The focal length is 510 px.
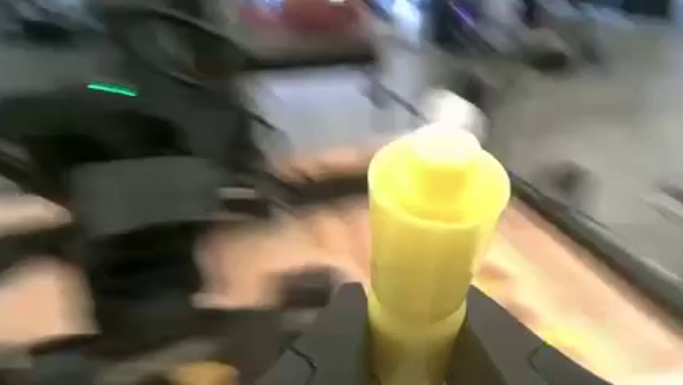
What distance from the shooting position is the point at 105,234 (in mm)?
195

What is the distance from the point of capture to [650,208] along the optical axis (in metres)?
2.37

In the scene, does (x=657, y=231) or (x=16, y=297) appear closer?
(x=16, y=297)

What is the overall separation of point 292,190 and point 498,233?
271mm

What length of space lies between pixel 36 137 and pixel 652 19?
5379 mm

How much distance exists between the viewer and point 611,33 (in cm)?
456.5

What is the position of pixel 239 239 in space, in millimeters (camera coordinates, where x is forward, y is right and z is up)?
(623, -124, -58)

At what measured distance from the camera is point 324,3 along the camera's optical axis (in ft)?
3.21

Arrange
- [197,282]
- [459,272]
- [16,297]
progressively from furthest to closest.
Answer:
1. [16,297]
2. [197,282]
3. [459,272]

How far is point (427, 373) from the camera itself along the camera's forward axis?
0.09 meters

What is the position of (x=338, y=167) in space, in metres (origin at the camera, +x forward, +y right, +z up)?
(0.751, -0.004, 0.036)

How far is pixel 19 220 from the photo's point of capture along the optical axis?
2.100 feet

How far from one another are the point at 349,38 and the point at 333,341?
93.8 cm

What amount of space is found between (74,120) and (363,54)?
0.79 m

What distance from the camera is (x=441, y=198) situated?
7.0cm

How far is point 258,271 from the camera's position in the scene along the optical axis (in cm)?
56.5

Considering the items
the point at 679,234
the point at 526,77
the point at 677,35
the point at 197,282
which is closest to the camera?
the point at 197,282

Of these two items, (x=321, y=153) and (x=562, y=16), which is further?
(x=562, y=16)

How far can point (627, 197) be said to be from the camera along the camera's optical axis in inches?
97.29

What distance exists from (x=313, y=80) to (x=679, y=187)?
7.675 ft

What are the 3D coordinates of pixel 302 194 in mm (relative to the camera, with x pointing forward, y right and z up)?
(691, -53, -3)

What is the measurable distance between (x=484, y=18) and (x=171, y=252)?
4.67m

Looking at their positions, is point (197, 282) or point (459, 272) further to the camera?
point (197, 282)
